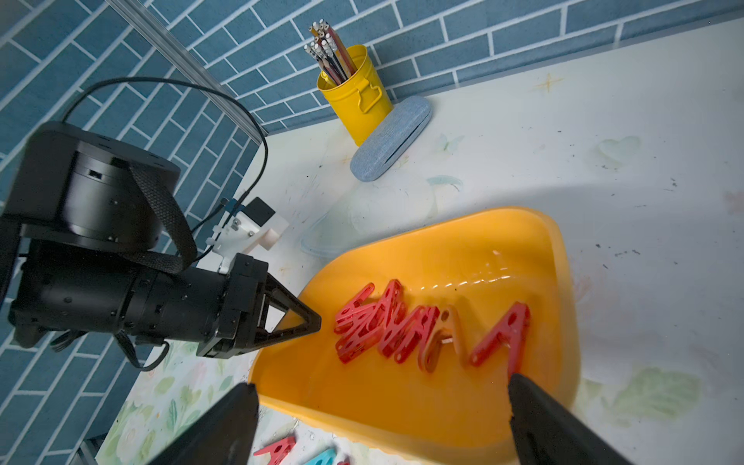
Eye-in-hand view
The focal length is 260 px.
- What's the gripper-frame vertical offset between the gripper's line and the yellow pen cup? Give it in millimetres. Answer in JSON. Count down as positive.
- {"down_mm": -86}
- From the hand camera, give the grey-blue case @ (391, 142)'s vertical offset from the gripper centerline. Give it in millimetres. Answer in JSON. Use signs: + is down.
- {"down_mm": -33}
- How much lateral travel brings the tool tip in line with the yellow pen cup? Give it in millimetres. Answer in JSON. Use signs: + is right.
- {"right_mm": -30}
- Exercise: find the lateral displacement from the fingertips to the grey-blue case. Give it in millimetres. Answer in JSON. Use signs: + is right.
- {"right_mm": 22}
